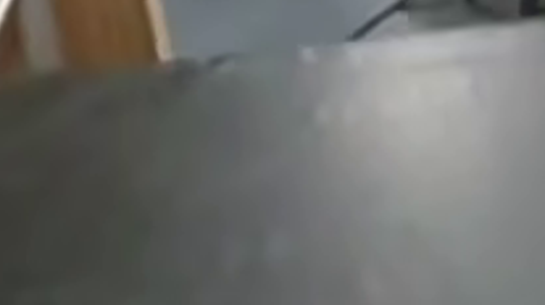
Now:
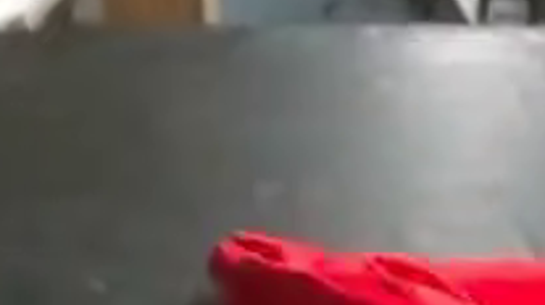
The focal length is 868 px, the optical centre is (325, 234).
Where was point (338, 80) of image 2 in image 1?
[283, 115]
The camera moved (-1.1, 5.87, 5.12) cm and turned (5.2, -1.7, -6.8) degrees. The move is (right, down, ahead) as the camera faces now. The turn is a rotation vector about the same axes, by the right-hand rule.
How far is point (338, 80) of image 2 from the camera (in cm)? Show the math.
Match in image 1: (283, 115)
Lens distortion: small
Corrected for the turn = (283, 115) rotated by (-5.2, 1.7, 6.8) degrees = (319, 192)
Shift in y = 192 − 80 = 112 px
Pixels from centre = 192 − 234 = -42 px
Depth = (focal length × move down − pixels from centre × move ahead) ÷ shift = (868 × 5.87 − (-42) × 5.12) ÷ 112 = (5095.16 − (-215.04)) ÷ 112 = 5310.2 ÷ 112 = 47.4 cm
